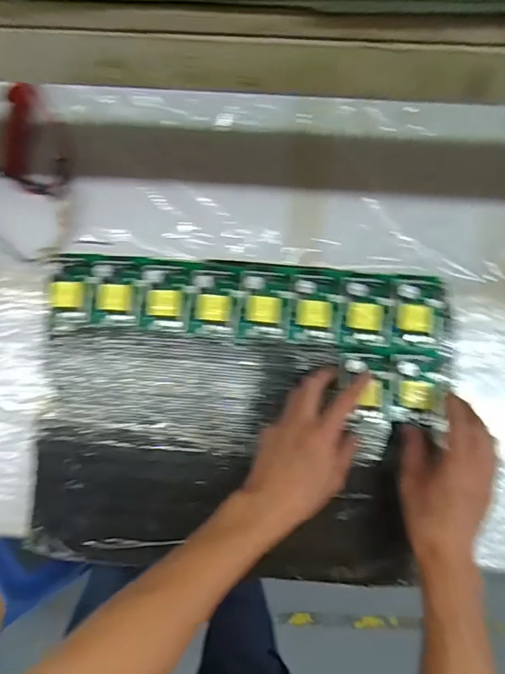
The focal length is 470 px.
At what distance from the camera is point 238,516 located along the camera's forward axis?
1.432 ft

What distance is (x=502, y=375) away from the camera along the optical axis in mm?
596

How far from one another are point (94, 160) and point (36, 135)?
0.083 meters

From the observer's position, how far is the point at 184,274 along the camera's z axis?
0.542 meters

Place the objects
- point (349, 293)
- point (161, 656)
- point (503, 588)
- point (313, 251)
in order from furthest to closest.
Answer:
point (503, 588)
point (313, 251)
point (349, 293)
point (161, 656)

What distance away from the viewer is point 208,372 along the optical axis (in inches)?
21.94

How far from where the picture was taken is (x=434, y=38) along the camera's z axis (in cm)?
18.9

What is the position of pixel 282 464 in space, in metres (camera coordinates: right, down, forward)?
(0.029, 0.121, 0.452)

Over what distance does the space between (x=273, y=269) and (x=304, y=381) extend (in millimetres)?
138

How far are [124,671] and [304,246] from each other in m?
0.471

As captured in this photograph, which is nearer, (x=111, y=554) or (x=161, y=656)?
(x=161, y=656)

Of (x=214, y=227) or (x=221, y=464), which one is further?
(x=214, y=227)

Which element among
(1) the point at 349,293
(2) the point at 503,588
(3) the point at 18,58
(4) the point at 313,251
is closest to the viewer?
(3) the point at 18,58

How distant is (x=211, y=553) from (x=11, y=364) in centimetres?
37.6

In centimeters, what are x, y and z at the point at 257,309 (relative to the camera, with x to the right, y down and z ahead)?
(0.6, -3.2, 54.0)

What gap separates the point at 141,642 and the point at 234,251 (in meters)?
0.431

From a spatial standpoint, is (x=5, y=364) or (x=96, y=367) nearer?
(x=96, y=367)

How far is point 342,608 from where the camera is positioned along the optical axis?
4.394ft

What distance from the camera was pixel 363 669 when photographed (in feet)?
4.217

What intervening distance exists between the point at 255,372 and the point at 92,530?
0.863 feet

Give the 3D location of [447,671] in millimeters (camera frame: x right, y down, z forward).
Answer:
(165, 282, 402)

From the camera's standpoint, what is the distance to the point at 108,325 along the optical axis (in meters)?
0.550

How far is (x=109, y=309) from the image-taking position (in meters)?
0.539
